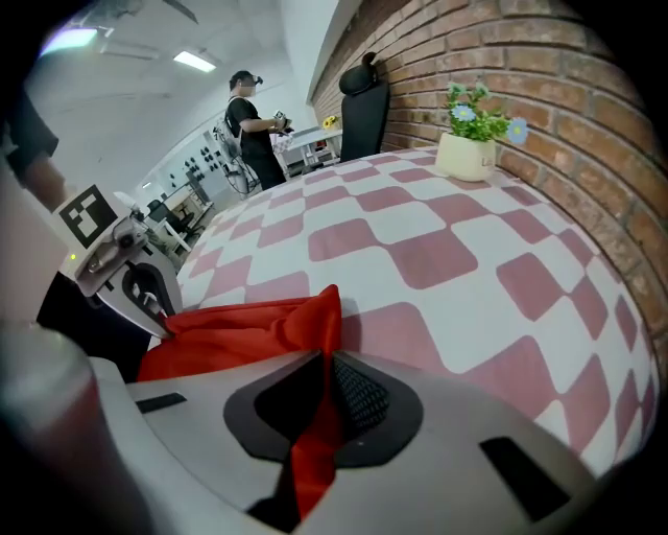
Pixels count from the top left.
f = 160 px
Question: Can you tell how far the spot at 310,257 is from the camera? Answer in centimeters. Use a full sentence.
Answer: From where the picture was taken, the spot at 310,257 is about 19.8cm away.

Question: depth from camera for the spot at 288,346
Answer in centimeters. Use a full sentence.
Answer: From the viewpoint of this photo, the spot at 288,346 is 12.6cm away.

Question: I need to know which is nearer the camera, the spot at 227,291 or the spot at 208,214. Use a full sentence.
Answer: The spot at 227,291 and the spot at 208,214 differ in depth, and the closer of them is the spot at 227,291.

Question: Depth reading at the spot at 206,317? Answer in centimeters. Use a full sentence.
Answer: The distance from the camera to the spot at 206,317 is 17.2cm.

